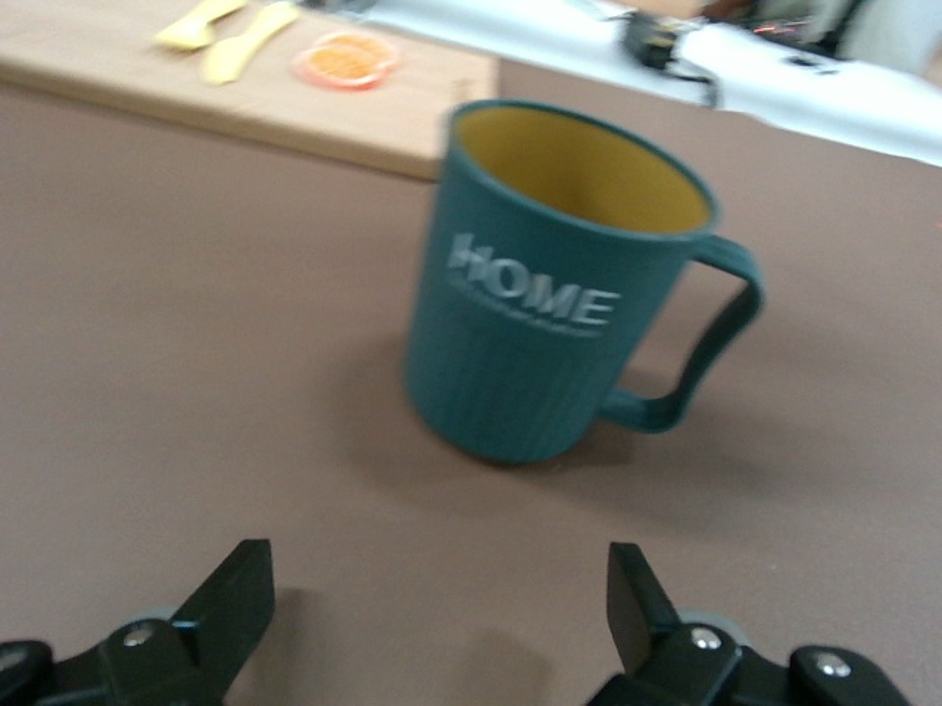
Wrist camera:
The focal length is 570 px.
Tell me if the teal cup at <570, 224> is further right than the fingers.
Yes.
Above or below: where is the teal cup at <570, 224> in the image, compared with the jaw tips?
Above.
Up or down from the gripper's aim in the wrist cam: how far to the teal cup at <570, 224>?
9.6 centimeters up.
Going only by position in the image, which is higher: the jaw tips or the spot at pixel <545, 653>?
The jaw tips.
